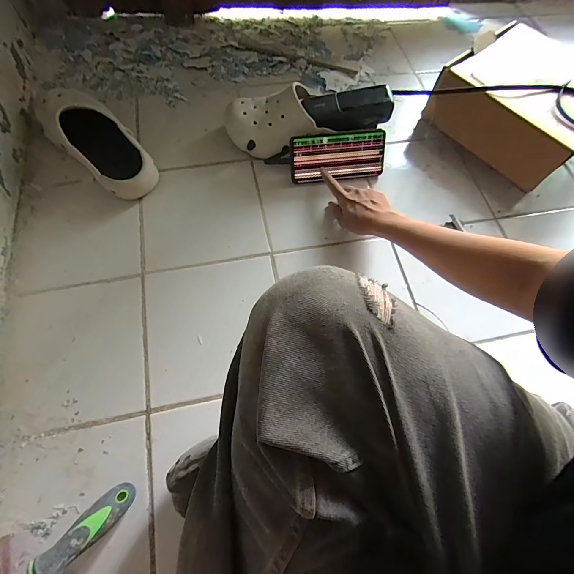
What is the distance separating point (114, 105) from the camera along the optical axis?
64.2 cm

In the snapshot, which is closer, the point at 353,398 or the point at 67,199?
the point at 353,398

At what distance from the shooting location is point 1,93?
1.786 ft

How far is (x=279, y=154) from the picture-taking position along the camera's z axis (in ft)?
1.910

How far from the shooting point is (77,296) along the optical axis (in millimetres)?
494

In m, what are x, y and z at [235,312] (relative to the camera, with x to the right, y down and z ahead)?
(-0.077, 0.038, 0.493)

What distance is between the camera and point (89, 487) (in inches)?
15.72

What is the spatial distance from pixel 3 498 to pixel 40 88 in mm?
702

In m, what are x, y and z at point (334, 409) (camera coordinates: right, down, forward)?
(0.035, 0.090, 0.243)

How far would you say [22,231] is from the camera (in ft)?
1.743

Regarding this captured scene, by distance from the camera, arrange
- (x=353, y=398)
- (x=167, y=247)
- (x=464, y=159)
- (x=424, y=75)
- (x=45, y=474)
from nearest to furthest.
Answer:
(x=353, y=398) → (x=45, y=474) → (x=167, y=247) → (x=464, y=159) → (x=424, y=75)

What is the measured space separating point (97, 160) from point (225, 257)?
0.841 ft

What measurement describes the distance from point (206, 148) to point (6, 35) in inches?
15.75

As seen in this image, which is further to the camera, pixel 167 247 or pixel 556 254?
pixel 167 247

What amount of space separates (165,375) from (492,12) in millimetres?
1232

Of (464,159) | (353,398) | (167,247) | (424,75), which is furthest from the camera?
(424,75)

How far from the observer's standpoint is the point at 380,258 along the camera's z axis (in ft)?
1.770

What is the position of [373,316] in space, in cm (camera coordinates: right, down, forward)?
(6.5, 2.2, 25.1)

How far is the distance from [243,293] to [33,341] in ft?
0.988

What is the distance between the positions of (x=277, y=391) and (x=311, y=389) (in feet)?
0.084

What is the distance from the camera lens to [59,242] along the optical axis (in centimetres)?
53.0

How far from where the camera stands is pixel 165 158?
2.001ft

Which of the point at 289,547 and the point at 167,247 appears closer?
the point at 289,547
